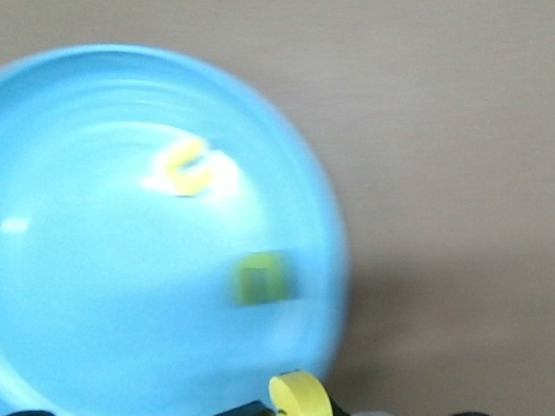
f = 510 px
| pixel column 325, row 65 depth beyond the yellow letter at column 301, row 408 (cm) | 12 |
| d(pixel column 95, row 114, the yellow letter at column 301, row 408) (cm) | 18 |
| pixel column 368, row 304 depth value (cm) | 25 |
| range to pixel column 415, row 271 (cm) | 24 |
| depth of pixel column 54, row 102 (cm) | 24 |
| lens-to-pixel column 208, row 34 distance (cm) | 25 |
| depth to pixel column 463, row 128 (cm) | 24 |
